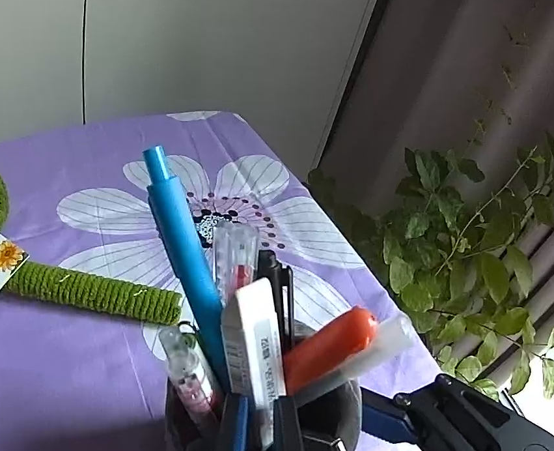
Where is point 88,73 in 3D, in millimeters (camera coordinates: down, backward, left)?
(-254, -556, 291)

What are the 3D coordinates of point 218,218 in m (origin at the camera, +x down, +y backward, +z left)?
(-0.007, -0.339, 0.049)

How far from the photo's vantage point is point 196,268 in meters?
0.116

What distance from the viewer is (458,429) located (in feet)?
0.473

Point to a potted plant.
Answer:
(459, 258)

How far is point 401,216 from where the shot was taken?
0.556 m

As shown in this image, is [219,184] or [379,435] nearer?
[379,435]

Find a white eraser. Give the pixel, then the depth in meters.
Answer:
(254, 343), 0.112 meters

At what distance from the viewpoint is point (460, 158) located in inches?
21.05

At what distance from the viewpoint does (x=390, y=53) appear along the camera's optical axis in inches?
30.85

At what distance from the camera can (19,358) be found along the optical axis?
7.91 inches

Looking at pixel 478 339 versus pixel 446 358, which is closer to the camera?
pixel 446 358

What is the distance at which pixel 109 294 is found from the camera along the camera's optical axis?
232 mm

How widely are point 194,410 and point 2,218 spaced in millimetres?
269

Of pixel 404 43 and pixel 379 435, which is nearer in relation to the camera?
pixel 379 435

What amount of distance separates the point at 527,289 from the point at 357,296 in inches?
15.29

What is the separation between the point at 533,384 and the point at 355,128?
672mm

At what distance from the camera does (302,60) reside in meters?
0.749

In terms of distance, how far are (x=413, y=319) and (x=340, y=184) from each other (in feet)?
1.699
